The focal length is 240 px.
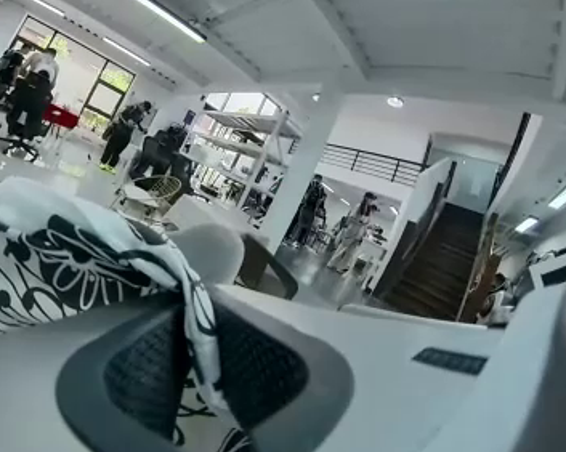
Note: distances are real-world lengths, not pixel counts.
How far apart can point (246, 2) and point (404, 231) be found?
12.821 feet

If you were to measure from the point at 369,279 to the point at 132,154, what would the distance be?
4.17 m

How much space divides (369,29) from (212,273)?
2582mm

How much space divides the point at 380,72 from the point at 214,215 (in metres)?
2.46

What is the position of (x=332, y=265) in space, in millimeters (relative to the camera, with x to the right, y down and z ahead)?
(947, 750, 4945)

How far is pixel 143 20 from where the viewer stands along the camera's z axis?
8.256 ft

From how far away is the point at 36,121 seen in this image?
1.56 m

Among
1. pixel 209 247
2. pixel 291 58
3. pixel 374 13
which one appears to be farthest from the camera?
pixel 291 58

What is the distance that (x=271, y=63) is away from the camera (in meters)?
3.22

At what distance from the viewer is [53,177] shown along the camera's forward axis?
1.92 meters

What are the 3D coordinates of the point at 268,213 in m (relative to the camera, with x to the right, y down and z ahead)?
(-0.167, -0.140, 2.971)

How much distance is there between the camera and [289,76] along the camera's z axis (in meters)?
3.28

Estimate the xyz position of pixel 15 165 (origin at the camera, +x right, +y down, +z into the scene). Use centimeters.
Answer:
(-274.4, -46.5, 146.2)

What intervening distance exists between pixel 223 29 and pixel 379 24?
6.763 ft

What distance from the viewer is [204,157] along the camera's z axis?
3.33 meters

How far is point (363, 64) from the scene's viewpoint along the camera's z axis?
7.988 feet

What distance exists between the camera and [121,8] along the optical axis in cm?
222.9

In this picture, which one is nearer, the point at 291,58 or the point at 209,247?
the point at 209,247

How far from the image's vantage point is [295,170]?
293.0cm

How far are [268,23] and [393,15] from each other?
1416 mm

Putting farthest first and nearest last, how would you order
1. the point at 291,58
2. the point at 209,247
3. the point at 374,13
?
the point at 291,58 → the point at 374,13 → the point at 209,247

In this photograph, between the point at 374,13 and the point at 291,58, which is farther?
the point at 291,58
